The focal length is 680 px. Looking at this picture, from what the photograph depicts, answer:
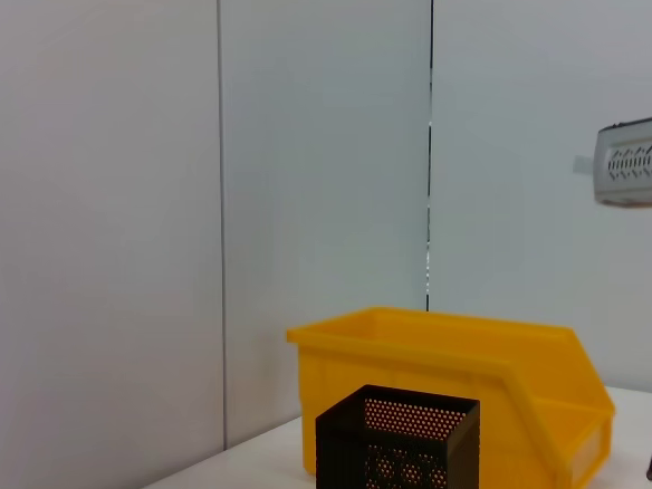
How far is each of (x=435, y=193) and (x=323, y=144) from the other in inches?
9.88

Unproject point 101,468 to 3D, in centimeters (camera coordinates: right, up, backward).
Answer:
(-16.4, -16.4, -49.5)

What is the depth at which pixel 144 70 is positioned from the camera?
510mm

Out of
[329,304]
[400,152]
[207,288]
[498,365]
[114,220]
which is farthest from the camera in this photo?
[400,152]

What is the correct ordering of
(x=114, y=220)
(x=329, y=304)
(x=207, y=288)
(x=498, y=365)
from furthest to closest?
1. (x=329, y=304)
2. (x=207, y=288)
3. (x=114, y=220)
4. (x=498, y=365)

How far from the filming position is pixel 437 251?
0.904m

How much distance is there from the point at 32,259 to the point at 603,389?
0.416 metres

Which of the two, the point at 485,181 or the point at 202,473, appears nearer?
the point at 202,473

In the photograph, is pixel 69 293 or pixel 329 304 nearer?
pixel 69 293

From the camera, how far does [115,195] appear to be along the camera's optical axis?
0.493 meters

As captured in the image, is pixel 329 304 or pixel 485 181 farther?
pixel 485 181

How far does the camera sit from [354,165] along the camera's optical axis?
29.55 inches

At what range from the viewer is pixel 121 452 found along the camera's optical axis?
1.668ft

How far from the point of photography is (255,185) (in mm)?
616

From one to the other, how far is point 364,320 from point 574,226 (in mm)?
347

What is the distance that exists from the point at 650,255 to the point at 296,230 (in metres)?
0.408

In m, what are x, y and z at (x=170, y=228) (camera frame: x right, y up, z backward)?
(-0.123, 0.013, -0.536)

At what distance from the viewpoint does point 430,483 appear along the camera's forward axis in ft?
1.074

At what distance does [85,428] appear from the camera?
481 mm

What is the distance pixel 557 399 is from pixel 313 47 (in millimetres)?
398

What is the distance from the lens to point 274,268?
0.642 m

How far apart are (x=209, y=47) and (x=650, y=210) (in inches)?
20.42

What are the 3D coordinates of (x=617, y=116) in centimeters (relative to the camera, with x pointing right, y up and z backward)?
(33.0, 14.5, -78.5)
